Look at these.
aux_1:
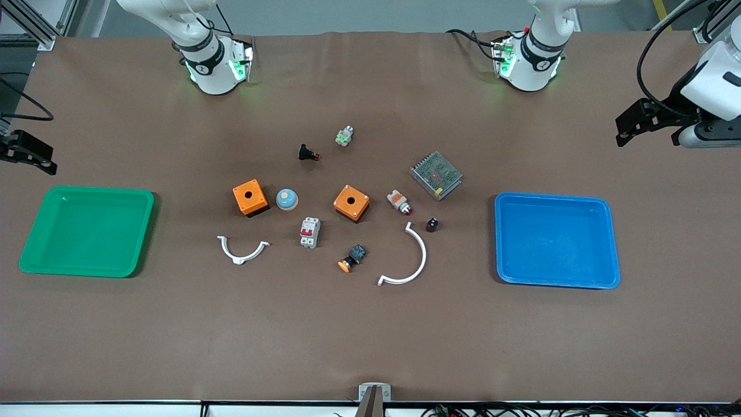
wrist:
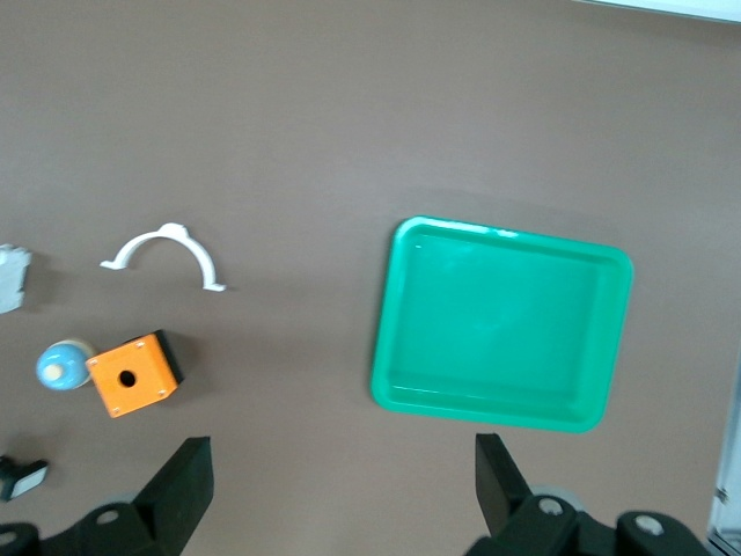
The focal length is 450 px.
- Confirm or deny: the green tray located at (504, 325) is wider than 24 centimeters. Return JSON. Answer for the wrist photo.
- {"estimate": true}
